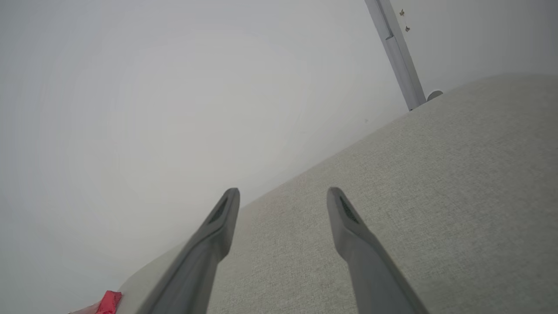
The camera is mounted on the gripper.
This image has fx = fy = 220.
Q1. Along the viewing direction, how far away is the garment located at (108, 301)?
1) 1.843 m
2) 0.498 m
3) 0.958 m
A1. 2) 0.498 m

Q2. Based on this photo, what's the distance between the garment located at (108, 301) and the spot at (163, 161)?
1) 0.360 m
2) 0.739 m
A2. 1) 0.360 m

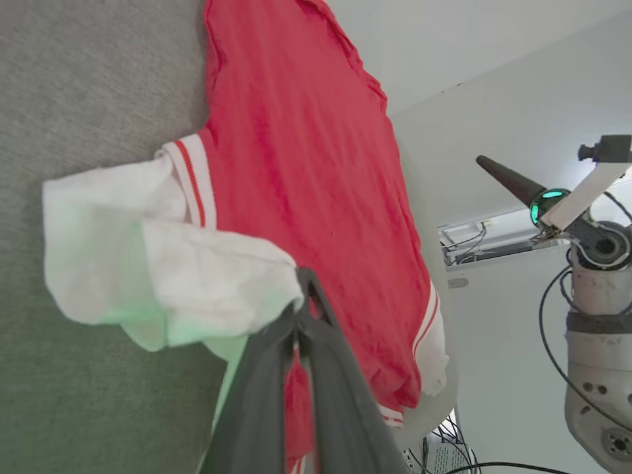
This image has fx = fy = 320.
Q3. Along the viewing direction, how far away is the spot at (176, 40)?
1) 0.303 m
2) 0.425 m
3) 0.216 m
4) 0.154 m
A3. 4) 0.154 m

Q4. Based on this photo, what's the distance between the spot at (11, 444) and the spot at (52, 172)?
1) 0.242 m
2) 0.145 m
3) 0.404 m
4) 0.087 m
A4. 4) 0.087 m

